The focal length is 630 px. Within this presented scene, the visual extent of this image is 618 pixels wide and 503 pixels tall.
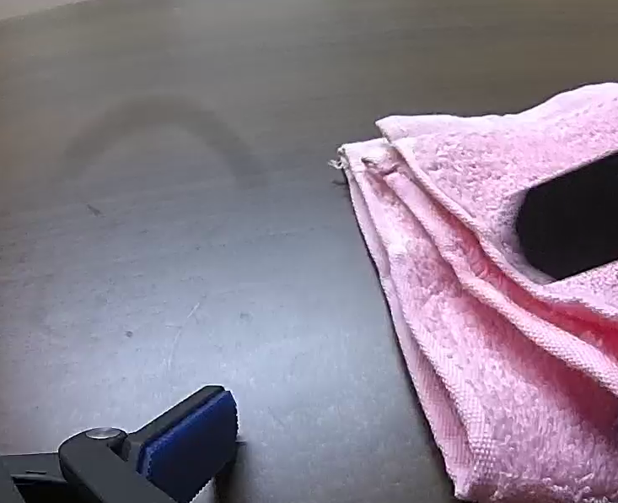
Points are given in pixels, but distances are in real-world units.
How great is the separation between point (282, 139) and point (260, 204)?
0.160 ft

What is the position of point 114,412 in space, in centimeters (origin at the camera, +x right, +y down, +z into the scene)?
(-5.4, 4.3, 16.2)

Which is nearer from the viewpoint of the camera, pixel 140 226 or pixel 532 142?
pixel 532 142

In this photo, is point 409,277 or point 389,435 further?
point 409,277

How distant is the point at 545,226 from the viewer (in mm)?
134

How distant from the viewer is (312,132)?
27.3 cm

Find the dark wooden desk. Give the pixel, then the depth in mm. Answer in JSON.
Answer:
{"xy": [164, 184], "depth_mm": 247}

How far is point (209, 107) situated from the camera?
299 mm

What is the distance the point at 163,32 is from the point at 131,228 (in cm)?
22.1

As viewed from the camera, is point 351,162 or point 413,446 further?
point 351,162

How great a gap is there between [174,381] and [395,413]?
0.199 ft

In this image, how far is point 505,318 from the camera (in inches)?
5.82

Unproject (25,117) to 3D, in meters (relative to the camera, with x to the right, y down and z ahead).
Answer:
(-0.157, -0.070, 0.313)

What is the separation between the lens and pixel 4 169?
27.0 cm

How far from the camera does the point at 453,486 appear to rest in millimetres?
137

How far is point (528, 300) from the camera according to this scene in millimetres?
143

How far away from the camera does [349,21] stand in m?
0.389

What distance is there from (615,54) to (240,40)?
0.231 meters
